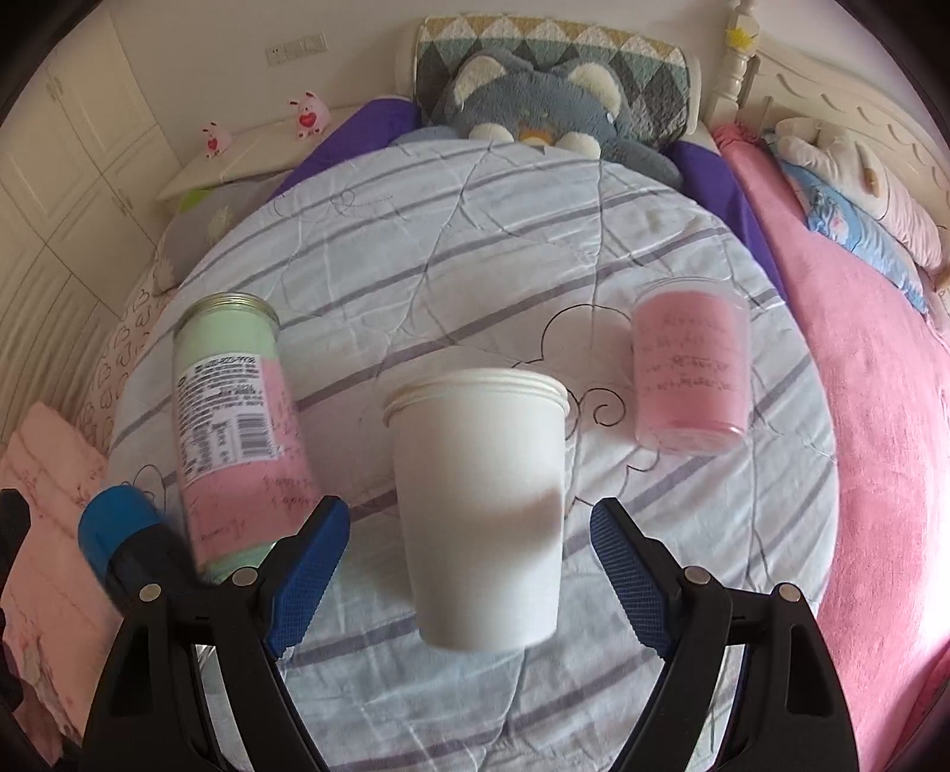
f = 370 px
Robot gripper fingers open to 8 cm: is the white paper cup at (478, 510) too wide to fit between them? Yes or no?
No.
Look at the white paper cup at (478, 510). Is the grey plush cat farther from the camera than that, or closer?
Farther.
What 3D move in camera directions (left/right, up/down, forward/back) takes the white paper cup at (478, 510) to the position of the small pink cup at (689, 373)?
Right: 9 cm, up: 5 cm and forward: 2 cm.
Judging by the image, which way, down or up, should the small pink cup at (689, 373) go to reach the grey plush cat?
Up.
